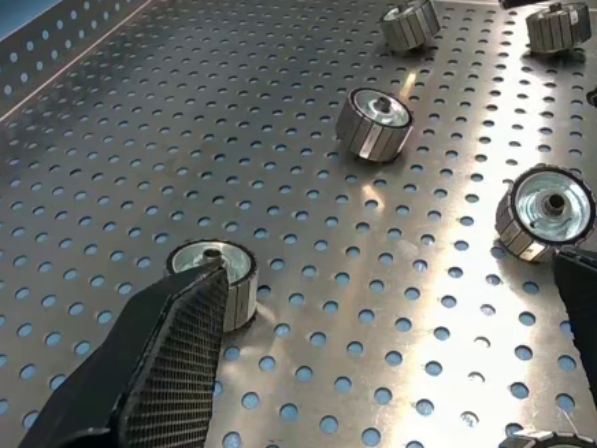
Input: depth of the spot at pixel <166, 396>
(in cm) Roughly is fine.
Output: 8 cm
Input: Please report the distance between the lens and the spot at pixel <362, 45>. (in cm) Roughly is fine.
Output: 38 cm
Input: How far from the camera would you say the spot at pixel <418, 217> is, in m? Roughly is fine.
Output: 0.27 m
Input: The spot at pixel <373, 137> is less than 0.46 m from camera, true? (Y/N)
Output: Y
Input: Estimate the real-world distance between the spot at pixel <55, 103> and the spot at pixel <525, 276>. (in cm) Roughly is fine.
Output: 32 cm
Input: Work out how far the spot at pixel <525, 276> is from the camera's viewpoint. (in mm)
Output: 235 mm
